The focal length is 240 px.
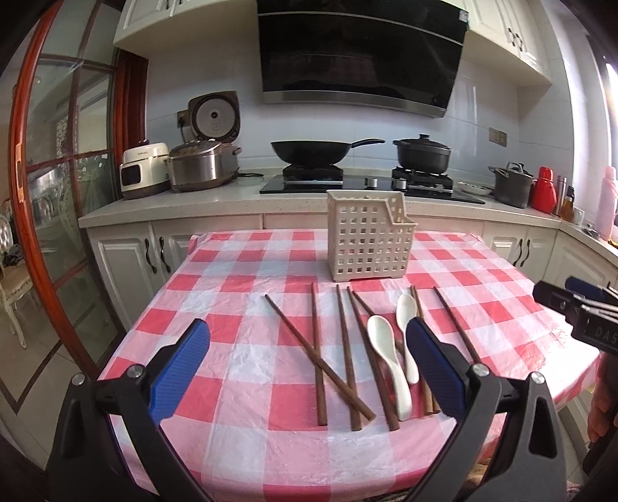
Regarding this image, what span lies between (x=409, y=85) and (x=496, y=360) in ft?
3.690

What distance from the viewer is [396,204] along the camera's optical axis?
17.32 inches

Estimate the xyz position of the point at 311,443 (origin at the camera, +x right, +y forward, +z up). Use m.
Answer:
(0.003, 0.165, -0.171)

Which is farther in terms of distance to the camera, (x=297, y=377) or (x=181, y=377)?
(x=297, y=377)

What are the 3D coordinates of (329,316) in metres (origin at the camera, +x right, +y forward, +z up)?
(0.031, 0.332, -0.089)

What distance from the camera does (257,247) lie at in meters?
0.556

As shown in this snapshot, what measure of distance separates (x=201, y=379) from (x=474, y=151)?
1.608m

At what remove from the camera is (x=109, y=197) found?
100.2 centimetres

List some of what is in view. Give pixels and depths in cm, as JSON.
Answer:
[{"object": "cream perforated plastic utensil basket", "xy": [369, 241], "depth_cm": 38.7}]

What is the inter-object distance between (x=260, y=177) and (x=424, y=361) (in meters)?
1.061

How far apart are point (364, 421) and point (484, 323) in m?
0.254

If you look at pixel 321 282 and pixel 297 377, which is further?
pixel 321 282

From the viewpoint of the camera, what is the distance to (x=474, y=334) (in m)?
0.273

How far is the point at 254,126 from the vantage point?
1.048m

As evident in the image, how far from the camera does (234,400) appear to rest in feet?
0.677

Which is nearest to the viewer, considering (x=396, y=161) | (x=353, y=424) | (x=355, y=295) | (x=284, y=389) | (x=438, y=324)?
(x=353, y=424)

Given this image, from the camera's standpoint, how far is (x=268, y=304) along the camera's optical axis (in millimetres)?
360

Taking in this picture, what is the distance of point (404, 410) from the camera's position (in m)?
0.181
